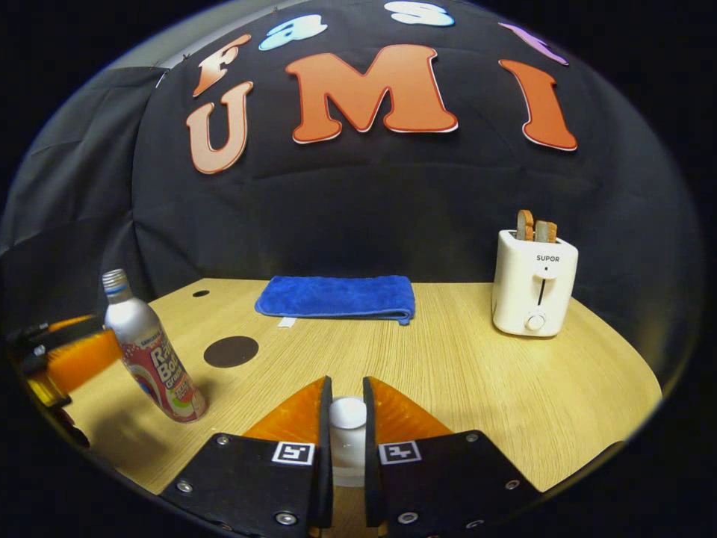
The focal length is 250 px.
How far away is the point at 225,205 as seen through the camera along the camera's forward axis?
1.855 ft

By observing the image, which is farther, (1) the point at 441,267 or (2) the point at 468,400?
(1) the point at 441,267

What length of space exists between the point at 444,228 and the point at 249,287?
529 millimetres

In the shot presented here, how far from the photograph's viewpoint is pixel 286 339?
0.36m

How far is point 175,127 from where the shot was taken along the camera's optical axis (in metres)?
0.47

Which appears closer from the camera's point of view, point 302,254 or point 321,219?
point 321,219

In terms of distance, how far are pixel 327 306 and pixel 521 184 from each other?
1.635ft

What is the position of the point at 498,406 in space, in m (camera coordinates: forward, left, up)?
(0.177, -0.153, -0.162)

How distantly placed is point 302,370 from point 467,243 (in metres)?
0.43

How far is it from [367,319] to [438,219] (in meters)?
0.27

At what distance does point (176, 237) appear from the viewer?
65.7 cm

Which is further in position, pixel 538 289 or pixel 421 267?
pixel 421 267

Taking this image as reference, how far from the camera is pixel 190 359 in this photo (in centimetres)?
28.8

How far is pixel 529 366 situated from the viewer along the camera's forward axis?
0.739 ft

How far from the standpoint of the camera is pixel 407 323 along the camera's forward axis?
1.271 ft

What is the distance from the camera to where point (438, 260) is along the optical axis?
513 millimetres

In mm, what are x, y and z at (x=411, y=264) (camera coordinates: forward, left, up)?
(531, -122, 13)
